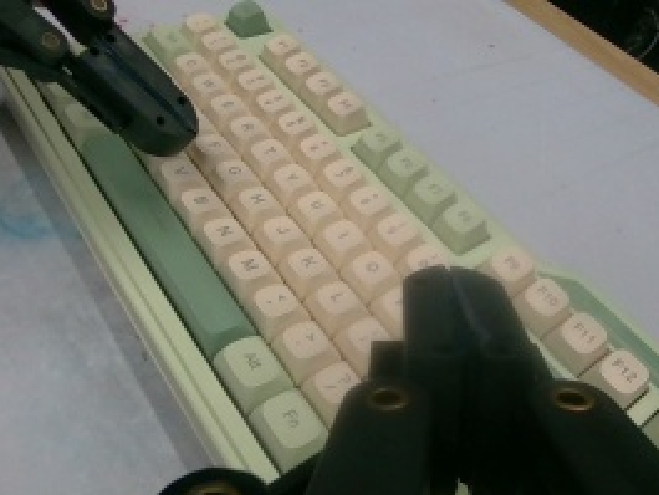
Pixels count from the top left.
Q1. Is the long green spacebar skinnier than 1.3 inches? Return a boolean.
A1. True

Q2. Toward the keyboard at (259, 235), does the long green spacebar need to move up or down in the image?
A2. Up

